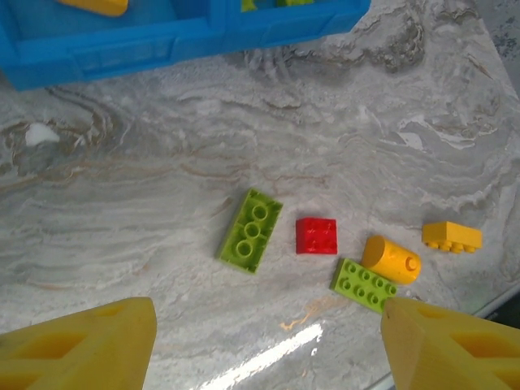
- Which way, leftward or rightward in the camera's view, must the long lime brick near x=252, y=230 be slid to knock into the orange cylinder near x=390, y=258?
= rightward
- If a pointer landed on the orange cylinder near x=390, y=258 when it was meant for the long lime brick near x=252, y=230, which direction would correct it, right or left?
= left
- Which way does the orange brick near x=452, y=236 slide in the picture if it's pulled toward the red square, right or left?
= left
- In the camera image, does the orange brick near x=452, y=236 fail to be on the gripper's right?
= no
